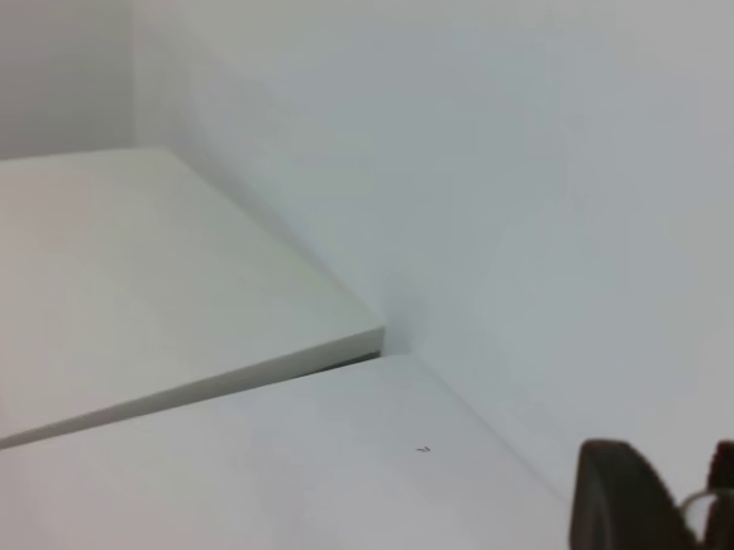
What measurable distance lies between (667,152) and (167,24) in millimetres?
877

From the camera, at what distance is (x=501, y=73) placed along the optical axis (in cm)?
61.7

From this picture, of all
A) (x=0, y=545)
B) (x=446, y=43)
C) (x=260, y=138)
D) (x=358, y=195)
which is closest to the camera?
(x=0, y=545)

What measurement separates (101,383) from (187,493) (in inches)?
6.23

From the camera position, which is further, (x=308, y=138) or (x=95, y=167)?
(x=95, y=167)

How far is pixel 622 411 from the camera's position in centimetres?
57.6

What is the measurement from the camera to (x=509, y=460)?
2.245 ft

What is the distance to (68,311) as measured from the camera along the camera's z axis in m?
0.775

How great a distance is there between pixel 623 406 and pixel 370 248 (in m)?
0.346

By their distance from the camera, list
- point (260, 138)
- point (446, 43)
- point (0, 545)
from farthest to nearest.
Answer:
point (260, 138) → point (446, 43) → point (0, 545)

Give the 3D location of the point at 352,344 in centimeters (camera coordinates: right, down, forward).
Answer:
(-1.6, 7.5, 82.9)

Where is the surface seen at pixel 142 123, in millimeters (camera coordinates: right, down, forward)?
(-384, -259, 1326)

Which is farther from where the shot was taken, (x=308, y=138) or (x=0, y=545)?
(x=308, y=138)

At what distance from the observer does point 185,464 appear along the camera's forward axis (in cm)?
61.0

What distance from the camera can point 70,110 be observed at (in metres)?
1.240

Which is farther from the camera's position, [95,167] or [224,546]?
[95,167]

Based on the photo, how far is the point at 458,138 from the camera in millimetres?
676

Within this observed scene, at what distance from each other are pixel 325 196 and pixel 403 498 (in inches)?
15.51

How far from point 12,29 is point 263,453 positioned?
0.820 m

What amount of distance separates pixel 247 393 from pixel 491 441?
0.228 meters

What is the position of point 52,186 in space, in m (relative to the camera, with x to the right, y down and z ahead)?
(-0.412, -0.116, 1.016)

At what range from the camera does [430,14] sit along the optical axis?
67.3cm

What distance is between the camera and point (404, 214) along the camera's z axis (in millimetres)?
768
